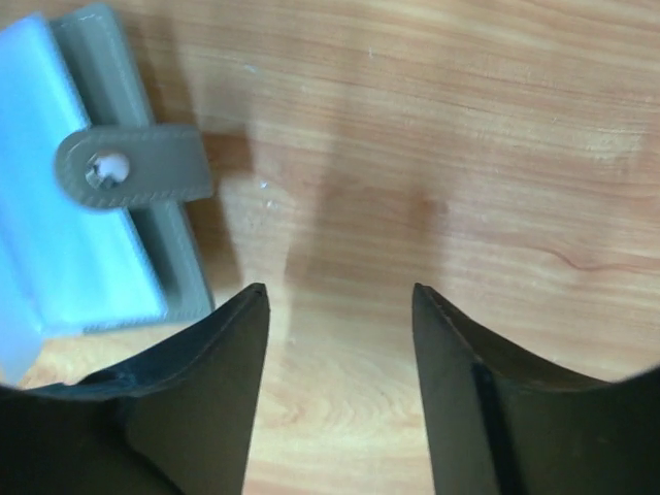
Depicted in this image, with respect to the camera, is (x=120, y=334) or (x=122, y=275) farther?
(x=120, y=334)

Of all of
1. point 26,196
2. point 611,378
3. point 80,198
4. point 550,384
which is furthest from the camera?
point 611,378

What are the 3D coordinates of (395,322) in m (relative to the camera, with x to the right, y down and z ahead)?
(0.026, 0.029, 0.173)

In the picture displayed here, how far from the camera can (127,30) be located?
6.03 inches

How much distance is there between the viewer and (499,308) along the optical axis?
0.17 meters

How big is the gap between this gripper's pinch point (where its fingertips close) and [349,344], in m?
0.04

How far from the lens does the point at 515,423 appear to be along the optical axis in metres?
0.06

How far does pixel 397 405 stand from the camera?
0.595ft

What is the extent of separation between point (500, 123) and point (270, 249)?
0.311 ft

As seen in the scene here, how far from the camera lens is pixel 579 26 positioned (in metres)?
0.14

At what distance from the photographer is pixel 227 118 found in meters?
0.16

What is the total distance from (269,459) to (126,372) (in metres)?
0.13

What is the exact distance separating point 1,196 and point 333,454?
0.521 ft

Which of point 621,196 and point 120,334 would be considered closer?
point 621,196

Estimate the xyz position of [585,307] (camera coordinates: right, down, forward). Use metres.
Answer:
(0.099, 0.023, 0.168)

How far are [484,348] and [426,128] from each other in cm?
9.1

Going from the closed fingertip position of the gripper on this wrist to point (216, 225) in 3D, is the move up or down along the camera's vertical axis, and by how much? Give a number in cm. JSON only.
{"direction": "up", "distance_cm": 2.6}

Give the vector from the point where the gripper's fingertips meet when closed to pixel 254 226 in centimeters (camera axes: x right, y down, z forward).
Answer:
(-2.6, -2.5, 1.7)

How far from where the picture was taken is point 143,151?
0.433 feet

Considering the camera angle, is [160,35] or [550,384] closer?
[550,384]

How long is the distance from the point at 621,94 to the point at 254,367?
153 mm

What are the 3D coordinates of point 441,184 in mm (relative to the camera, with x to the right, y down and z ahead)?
(41, -23, 160)

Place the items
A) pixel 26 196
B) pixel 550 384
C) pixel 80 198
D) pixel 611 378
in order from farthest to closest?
1. pixel 611 378
2. pixel 26 196
3. pixel 80 198
4. pixel 550 384

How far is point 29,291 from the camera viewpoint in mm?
157

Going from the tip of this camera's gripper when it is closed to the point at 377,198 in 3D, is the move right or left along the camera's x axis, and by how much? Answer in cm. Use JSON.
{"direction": "right", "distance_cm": 2.0}

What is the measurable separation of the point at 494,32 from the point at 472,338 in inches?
4.29

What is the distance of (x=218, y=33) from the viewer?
0.499ft
